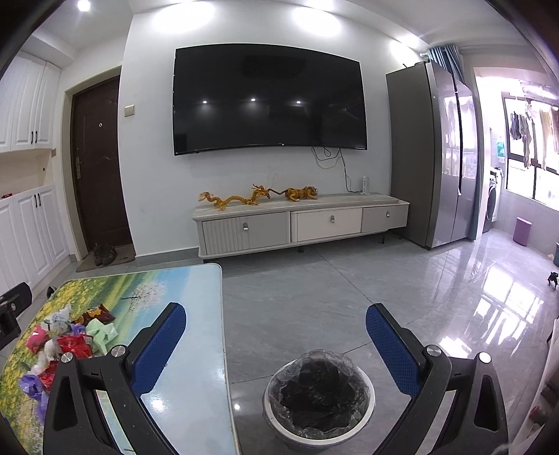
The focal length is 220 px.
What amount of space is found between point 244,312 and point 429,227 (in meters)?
1.678

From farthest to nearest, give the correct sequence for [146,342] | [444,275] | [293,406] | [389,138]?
1. [389,138]
2. [444,275]
3. [293,406]
4. [146,342]

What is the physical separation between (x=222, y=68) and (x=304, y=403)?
74.72 inches

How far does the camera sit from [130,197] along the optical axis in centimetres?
136.8

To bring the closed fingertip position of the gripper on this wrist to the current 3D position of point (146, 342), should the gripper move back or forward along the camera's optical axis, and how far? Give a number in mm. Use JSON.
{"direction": "back", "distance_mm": 59}

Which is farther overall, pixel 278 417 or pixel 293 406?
pixel 293 406

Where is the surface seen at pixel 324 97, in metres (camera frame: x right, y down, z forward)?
(0.390, -1.167, 1.398)

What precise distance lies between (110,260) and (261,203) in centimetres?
154.7

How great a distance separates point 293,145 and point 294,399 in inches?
61.39

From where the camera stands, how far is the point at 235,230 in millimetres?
1372

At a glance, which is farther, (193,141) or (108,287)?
(193,141)

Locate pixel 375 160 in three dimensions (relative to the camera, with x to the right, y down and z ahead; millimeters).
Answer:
(964, -802, 1802)

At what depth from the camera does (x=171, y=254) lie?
1.606 m

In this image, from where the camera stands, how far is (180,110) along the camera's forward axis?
117.8 centimetres

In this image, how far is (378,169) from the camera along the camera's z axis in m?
1.843

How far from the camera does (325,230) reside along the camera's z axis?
157.2 cm

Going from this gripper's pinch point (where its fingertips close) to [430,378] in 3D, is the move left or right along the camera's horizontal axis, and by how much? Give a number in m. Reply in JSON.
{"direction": "right", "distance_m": 0.051}

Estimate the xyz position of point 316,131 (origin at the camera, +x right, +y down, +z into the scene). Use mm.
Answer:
(318, -878, 1495)

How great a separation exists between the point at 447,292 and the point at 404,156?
1302 mm

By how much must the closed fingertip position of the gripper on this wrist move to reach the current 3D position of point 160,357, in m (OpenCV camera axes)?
(-0.051, 0.013, -0.054)

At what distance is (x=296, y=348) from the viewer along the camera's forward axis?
0.829 m

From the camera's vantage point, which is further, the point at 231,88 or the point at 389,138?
the point at 389,138

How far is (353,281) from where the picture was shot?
1.276 m

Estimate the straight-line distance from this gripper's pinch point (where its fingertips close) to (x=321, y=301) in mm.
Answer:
1056

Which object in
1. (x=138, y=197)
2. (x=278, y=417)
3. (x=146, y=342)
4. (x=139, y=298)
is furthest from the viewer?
(x=138, y=197)

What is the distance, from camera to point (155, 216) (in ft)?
4.847

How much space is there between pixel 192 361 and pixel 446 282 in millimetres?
1570
